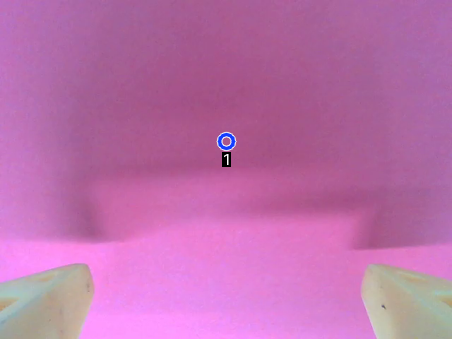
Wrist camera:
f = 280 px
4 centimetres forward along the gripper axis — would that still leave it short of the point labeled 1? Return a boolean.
False
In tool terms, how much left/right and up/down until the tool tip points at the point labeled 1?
Left 0.1 centimetres, up 4.2 centimetres
